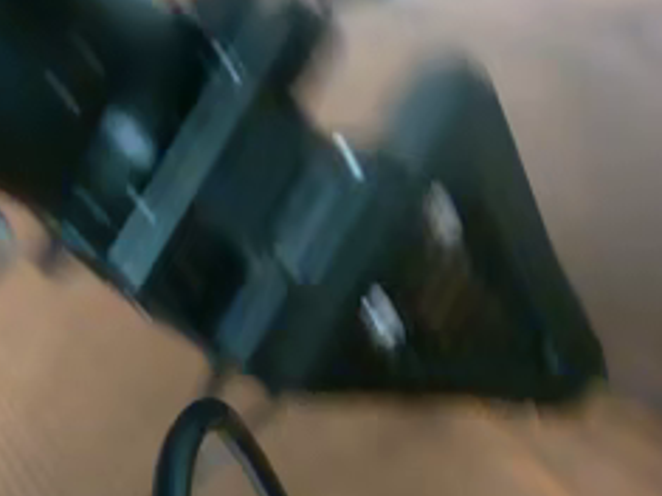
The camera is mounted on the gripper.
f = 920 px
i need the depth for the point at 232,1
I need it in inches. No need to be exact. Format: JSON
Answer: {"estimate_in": 8}
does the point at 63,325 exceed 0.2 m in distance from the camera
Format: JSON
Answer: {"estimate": true}
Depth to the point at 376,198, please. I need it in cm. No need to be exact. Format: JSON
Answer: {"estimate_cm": 16}
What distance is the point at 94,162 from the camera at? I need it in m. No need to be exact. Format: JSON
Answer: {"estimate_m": 0.18}
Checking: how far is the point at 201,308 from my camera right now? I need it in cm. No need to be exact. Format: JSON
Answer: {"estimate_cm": 17}
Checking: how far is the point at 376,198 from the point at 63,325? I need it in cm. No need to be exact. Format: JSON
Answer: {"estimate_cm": 35}
